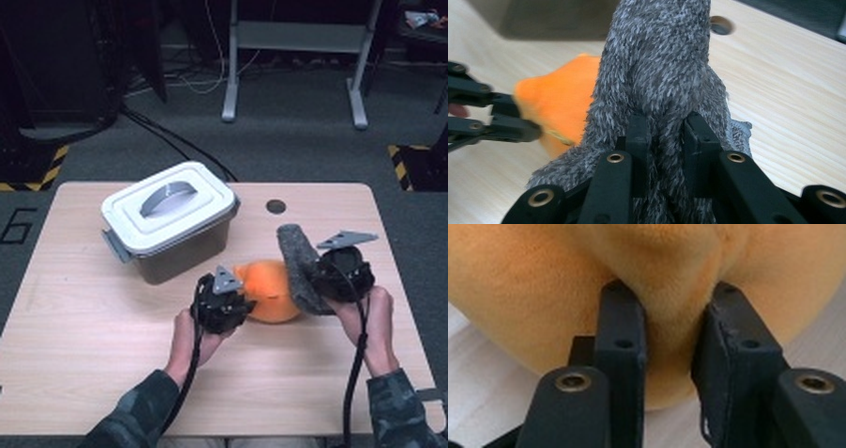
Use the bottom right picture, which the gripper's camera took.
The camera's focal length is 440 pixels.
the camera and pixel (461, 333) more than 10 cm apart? yes
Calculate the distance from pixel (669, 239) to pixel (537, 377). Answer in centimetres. I'd say 10.5 cm.
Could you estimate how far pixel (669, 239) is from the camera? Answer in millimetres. It's about 79 mm away.
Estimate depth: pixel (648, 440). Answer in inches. The camera is 6.4 in from pixel (648, 440).
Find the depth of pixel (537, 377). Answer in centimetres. Looks like 16.8 cm.
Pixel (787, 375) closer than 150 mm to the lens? yes
